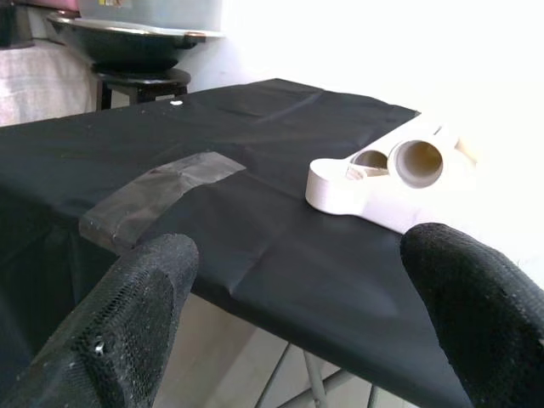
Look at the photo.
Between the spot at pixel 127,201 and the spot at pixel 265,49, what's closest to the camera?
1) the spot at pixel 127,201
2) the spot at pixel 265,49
1
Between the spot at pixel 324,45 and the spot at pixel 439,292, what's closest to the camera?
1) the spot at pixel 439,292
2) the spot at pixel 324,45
1
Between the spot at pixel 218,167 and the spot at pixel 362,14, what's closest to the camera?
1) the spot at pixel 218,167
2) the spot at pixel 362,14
1
